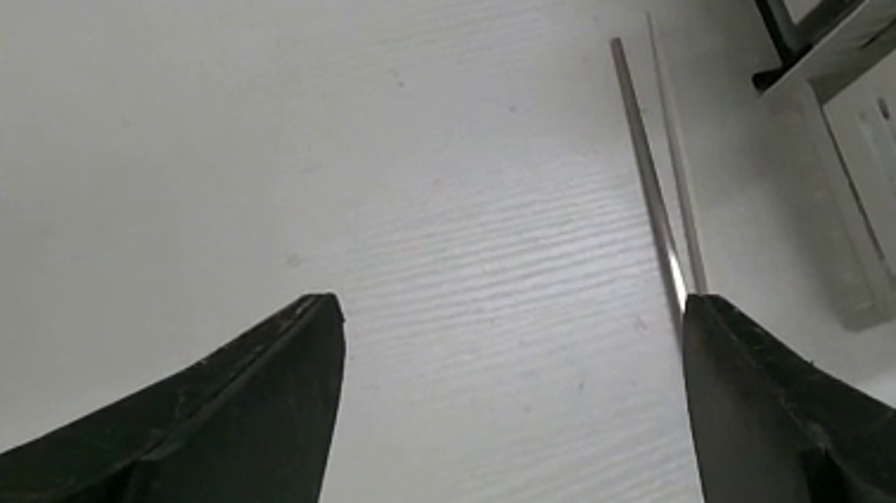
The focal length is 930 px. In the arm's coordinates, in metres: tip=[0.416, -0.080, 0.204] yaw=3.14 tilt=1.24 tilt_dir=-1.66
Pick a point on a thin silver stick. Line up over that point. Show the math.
Thin silver stick: pixel (655, 186)
Going straight down, the gripper lands at: (395, 438)
Gap right in the picture ≈ 0.100 m
Gap up in the picture ≈ 0.101 m
Picture right, in the arm's axes = (cos(yaw), sin(yaw)) = (cos(3.14), sin(3.14)) = (-1.000, 0.002)
Picture up, in the arm's axes = (-sin(yaw), cos(yaw)) = (-0.002, -1.000)
Move = gap right × picture right + gap up × picture up = 0.100 × (-1.000, 0.002) + 0.101 × (-0.002, -1.000) = (-0.100, -0.101) m
Target = tip + move = (0.416, -0.080) + (-0.100, -0.101) = (0.316, -0.181) m
Length of the move = √((-0.100)² + (-0.101)²) = 0.142 m
Lined up before moving (within 0.02 m)? 0.142 ≥ 0.02, so no
